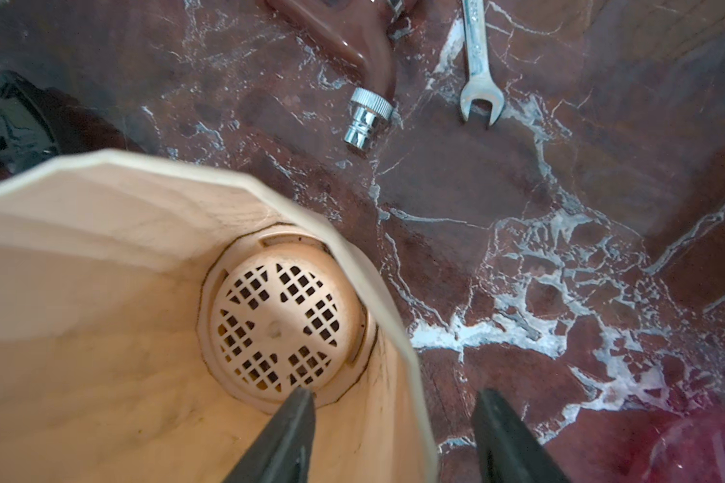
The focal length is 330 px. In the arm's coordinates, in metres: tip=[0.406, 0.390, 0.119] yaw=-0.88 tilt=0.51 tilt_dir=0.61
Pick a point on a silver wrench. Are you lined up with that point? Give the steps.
Silver wrench: at (480, 88)
Where the gripper would land: (395, 404)
Gap right in the image ≈ 0.051 m
Gap up in the image ≈ 0.126 m
Image right, in the arm's axes = (cos(yaw), sin(yaw)) = (cos(-0.88), sin(-0.88)) = (0.637, -0.771)
Image up, in the arm's axes = (-sin(yaw), cos(yaw)) = (0.771, 0.637)
Move = gap right × image right + gap up × image up = 0.051 × (0.637, -0.771) + 0.126 × (0.771, 0.637) = (0.130, 0.041) m
New position = tip + move = (0.406, 0.390) + (0.130, 0.041) = (0.536, 0.431) m
Length of the move = √(0.130² + 0.041²) = 0.136 m
Lined up (within 0.02 m)? 0.136 ≥ 0.02, so no
